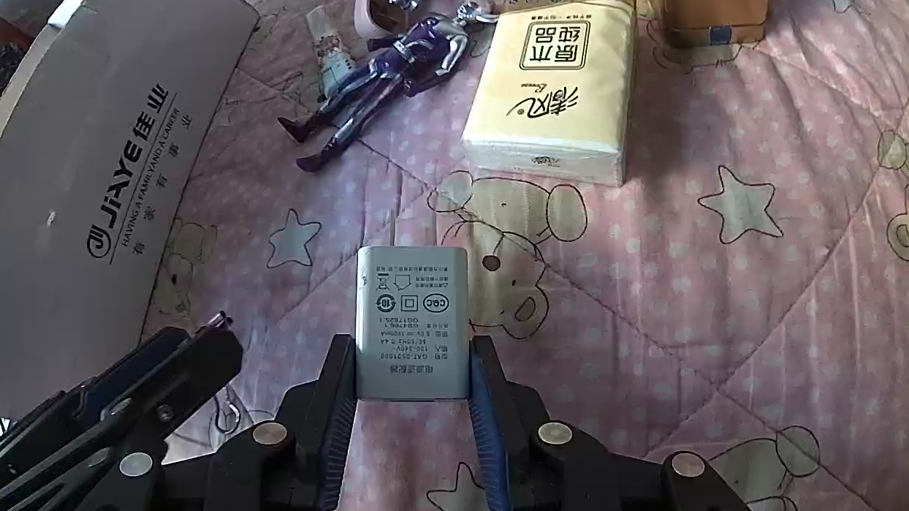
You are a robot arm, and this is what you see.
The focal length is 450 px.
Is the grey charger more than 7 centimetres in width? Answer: Nope.
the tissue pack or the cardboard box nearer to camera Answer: The tissue pack.
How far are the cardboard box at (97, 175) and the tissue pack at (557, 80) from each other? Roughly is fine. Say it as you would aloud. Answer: Twenty-two centimetres.
